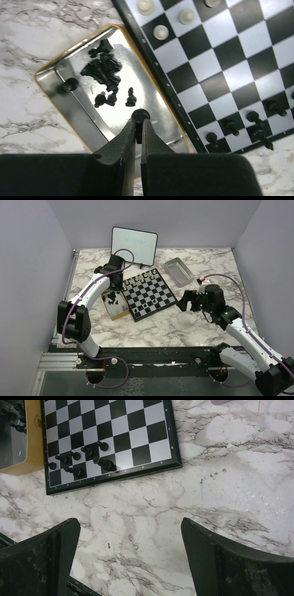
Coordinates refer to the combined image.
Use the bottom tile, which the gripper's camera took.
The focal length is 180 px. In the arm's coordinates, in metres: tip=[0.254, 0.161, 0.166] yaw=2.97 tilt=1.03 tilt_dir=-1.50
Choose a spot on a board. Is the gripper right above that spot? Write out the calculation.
Board: at (108, 436)
Where the gripper would land: (168, 520)
Offset right in the image ≈ -0.098 m
Offset up in the image ≈ 0.149 m
Image right, in the arm's axes = (cos(yaw), sin(yaw)) = (cos(2.97), sin(2.97)) = (-0.985, 0.171)
Image up, in the arm's axes = (-sin(yaw), cos(yaw)) = (-0.171, -0.985)
Move = offset right × image right + offset up × image up = -0.098 × (-0.985, 0.171) + 0.149 × (-0.171, -0.985) = (0.071, -0.164) m
New position = tip + move = (0.254, 0.161) + (0.071, -0.164) = (0.325, -0.003) m
Length of the move = √(0.071² + (-0.164)²) = 0.179 m
Lined up (within 0.02 m)? 0.179 ≥ 0.02, so no
